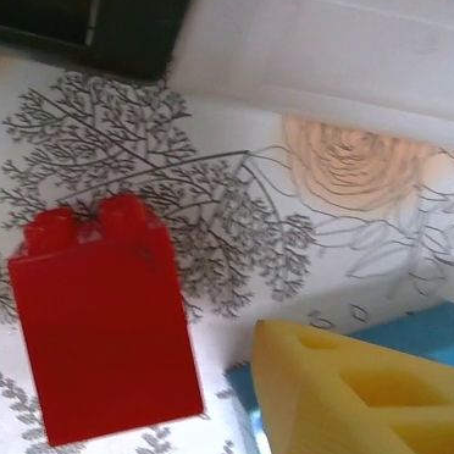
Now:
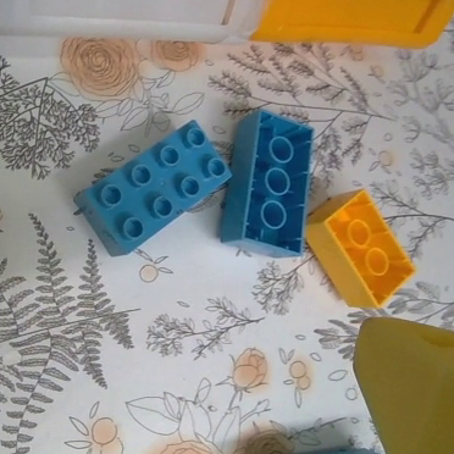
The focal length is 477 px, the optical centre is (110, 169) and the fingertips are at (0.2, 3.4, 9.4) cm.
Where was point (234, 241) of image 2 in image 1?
out of view
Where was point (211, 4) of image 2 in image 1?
out of view
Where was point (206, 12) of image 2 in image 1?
out of view
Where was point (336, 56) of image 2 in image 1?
out of view
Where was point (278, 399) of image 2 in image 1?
out of view
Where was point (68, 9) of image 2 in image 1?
[351, 83]
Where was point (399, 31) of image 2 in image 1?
out of view
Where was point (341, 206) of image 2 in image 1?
out of view
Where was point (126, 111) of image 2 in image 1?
[369, 244]
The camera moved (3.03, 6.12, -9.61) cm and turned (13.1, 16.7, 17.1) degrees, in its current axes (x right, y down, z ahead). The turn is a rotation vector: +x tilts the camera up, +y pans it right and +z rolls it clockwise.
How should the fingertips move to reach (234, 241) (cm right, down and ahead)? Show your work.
Match in image 1: out of view, so can't triangulate
Depth by eye: about 21.3 cm
Right of the camera = (x - centre x) * depth / focal length = (234 - 110) * 21.3 / 477 = 5.5 cm
Down from the camera = (y - centre y) * depth / focal length = (241 - 169) * 21.3 / 477 = 3.2 cm
From the fingertips = (right, down, depth) - fingertips = (5.5, 3.2, 21.3) - (0.2, 3.4, 9.4) = (5.3, -0.2, 11.9) cm
Between the fingers? no
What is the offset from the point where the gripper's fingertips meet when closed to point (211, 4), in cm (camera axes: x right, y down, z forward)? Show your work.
Match in image 1: out of view, so can't triangulate
Depth by eye: about 21.0 cm
Right of the camera = (x - centre x) * depth / focal length = (211 - 110) * 21.0 / 477 = 4.4 cm
Down from the camera = (y - centre y) * depth / focal length = (4 - 169) * 21.0 / 477 = -7.3 cm
From the fingertips = (right, down, depth) - fingertips = (4.4, -7.3, 21.0) - (0.2, 3.4, 9.4) = (4.2, -10.7, 11.6) cm
Between the fingers? no
